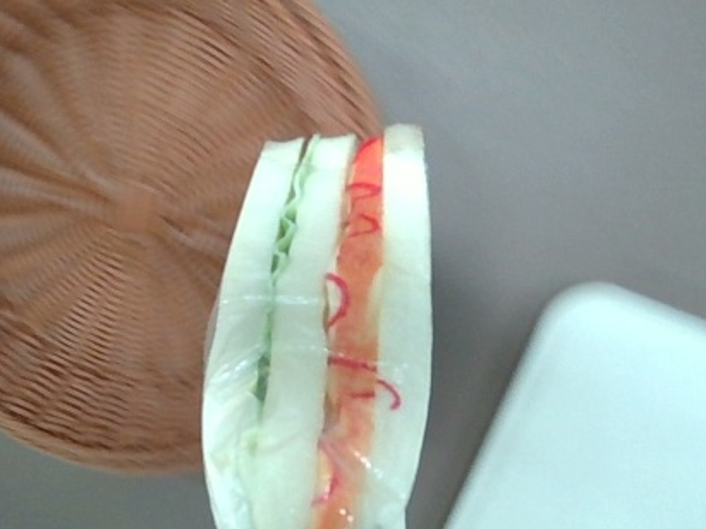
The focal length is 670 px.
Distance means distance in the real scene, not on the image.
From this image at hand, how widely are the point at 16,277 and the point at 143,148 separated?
0.375 feet

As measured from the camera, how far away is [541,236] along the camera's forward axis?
0.39 m

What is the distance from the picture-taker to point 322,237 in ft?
0.53

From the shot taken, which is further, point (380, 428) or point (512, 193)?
point (512, 193)

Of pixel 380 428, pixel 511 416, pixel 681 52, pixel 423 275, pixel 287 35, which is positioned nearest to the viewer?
pixel 380 428

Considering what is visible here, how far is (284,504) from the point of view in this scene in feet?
0.40

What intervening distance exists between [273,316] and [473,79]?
27.4cm

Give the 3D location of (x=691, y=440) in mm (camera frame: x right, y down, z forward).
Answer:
(209, 108, 398)

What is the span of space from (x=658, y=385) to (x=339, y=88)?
25.6 cm

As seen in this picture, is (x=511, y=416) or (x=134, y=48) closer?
(x=134, y=48)

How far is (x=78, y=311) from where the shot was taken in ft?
1.33

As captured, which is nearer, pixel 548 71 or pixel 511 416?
pixel 548 71

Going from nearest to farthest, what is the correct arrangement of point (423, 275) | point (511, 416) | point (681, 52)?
point (423, 275) → point (681, 52) → point (511, 416)

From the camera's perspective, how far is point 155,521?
44.0 centimetres

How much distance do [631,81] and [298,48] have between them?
0.18 m

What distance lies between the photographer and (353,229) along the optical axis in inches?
6.33

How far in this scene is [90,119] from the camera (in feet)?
1.28

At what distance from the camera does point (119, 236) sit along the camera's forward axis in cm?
39.6

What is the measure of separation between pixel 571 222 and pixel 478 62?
104 mm

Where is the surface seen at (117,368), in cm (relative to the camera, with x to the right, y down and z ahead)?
(-14.6, 6.5, 41.0)

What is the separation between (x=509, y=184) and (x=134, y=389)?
0.845 ft

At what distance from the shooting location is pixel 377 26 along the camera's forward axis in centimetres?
38.0

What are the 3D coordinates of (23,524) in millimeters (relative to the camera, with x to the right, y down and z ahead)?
(-231, 181, 449)
